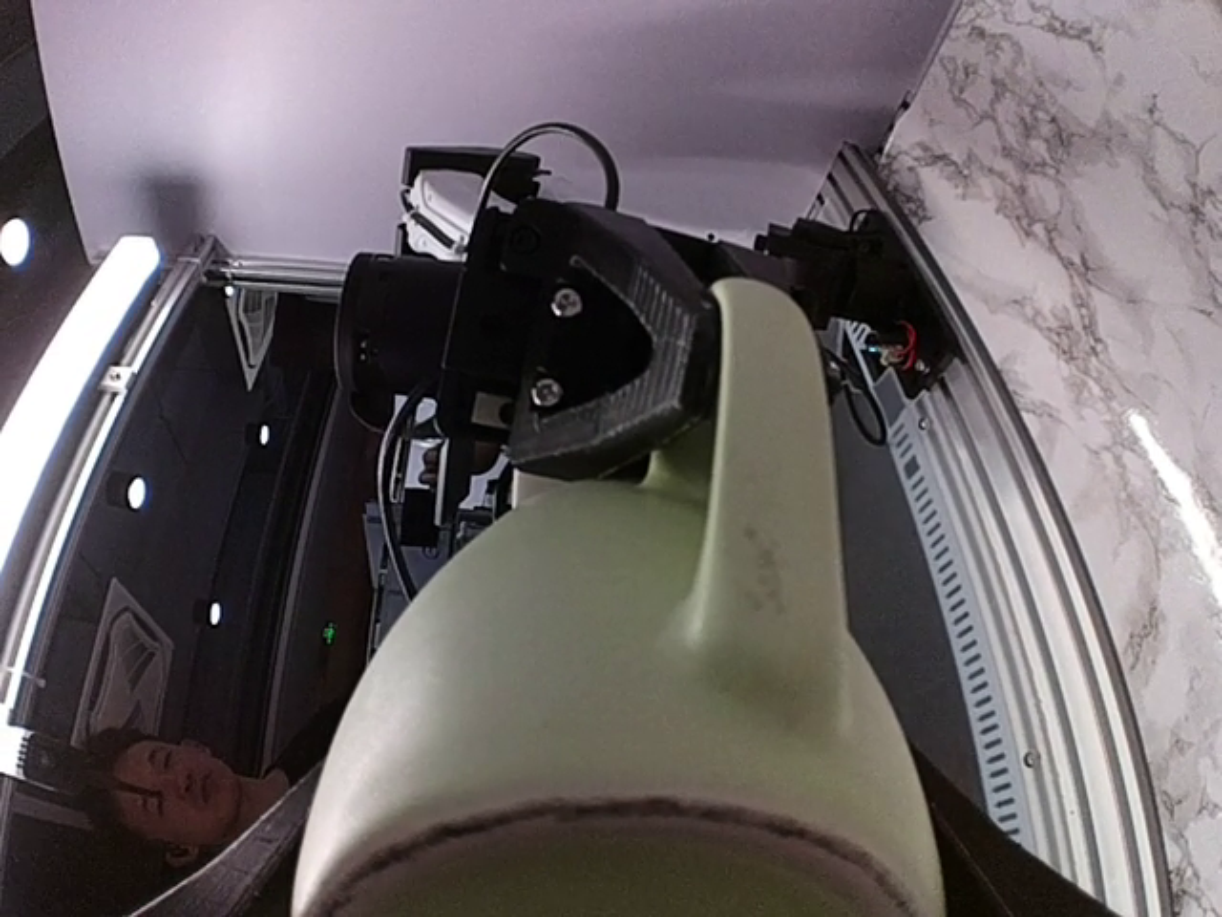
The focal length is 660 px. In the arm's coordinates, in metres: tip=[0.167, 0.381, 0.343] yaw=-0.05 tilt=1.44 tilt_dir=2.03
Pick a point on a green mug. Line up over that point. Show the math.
Green mug: pixel (625, 715)
Spot straight below the gripper: right of the picture
Offset right in the picture ≈ 0.051 m, ignoring height (the point only appears left of the landing spot because of the viewpoint)
Offset up in the picture ≈ 0.002 m
Picture right, in the arm's axes = (cos(yaw), sin(yaw)) = (cos(-0.05), sin(-0.05)) = (0.999, -0.050)
Picture up, in the arm's axes = (-sin(yaw), cos(yaw)) = (0.050, 0.999)
Move = offset right × picture right + offset up × picture up = 0.051 × (0.999, -0.050) + 0.002 × (0.050, 0.999) = (0.051, -0.001) m
Goal = tip + move = (0.167, 0.381) + (0.051, -0.001) = (0.218, 0.380) m
Length of the move = √(0.051² + (-0.001)²) = 0.051 m
Already lined up (within 0.02 m)? 0.051 ≥ 0.02, so no
